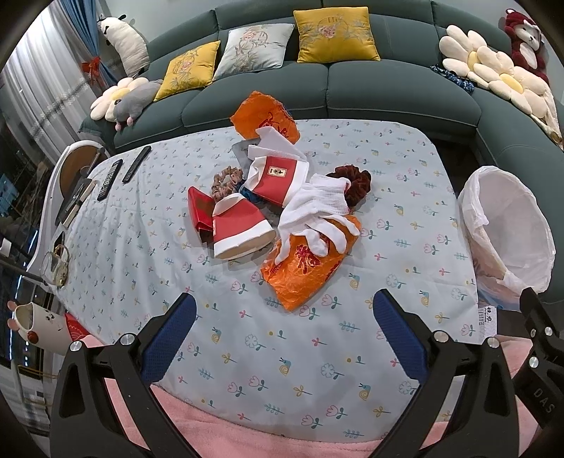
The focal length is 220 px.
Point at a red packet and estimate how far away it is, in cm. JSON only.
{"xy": [199, 213], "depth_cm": 31.4}
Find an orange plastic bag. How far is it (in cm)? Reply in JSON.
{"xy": [303, 268], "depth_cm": 25.0}
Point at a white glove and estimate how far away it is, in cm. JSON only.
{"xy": [317, 211], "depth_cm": 26.4}
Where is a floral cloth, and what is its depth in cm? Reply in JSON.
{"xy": [247, 352], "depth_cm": 23.1}
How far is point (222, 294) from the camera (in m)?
0.279
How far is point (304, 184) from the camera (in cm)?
30.1
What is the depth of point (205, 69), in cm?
98.0
